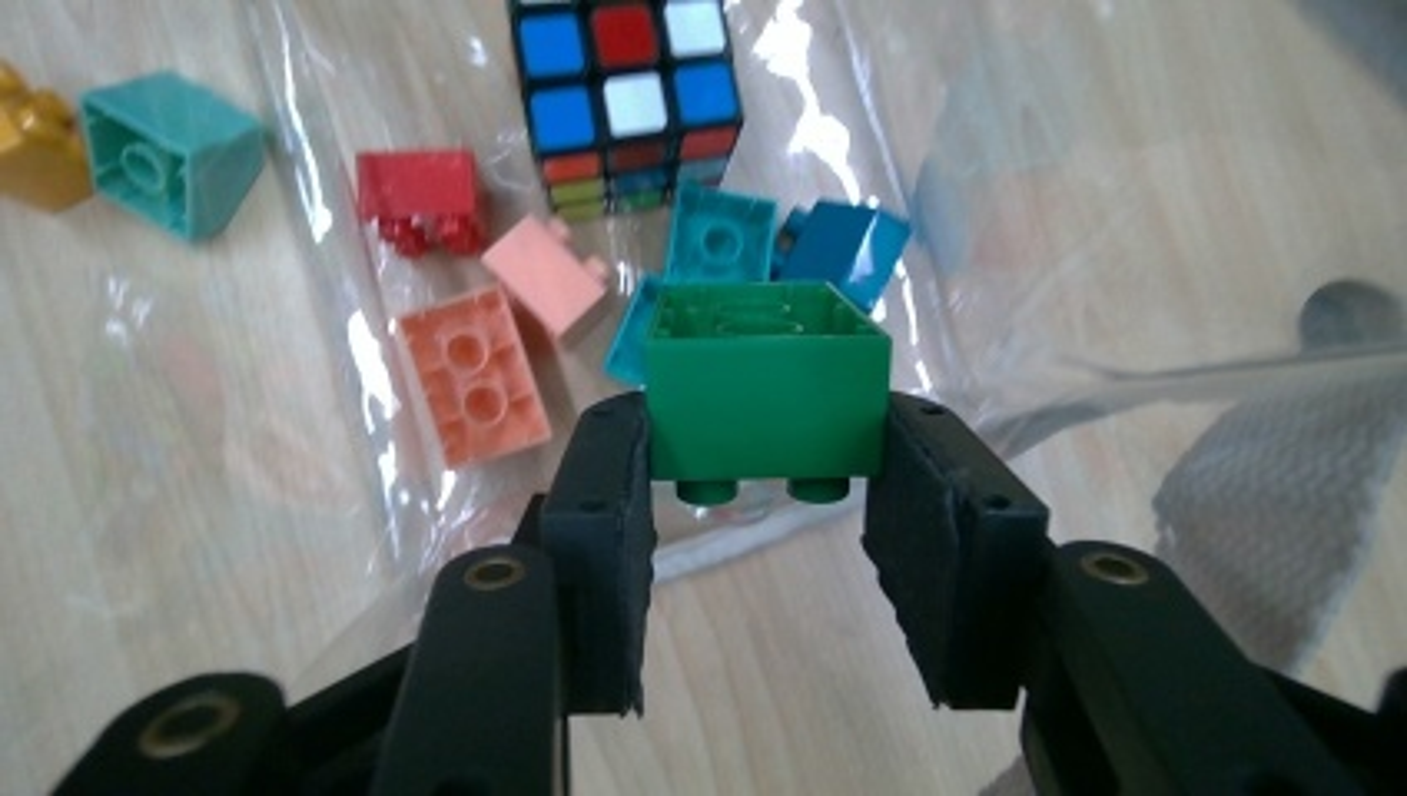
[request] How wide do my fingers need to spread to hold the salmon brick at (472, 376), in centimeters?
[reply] Around 3.0 centimeters across.
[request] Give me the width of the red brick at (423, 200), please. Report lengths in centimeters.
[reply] 3.2 centimeters
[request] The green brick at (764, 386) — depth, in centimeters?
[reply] Roughly 9.2 centimeters.
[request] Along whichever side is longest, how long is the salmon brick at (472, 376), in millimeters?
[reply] It comes to about 47 millimeters.
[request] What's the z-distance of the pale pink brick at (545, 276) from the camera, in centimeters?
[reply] Its depth is about 20.2 centimeters.
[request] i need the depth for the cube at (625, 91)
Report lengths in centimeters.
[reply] It's 18.2 centimeters away.
